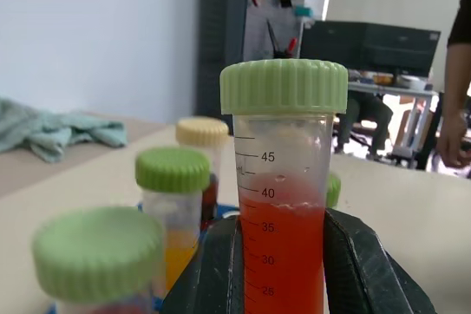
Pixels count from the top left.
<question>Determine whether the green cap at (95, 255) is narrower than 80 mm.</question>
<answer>yes</answer>
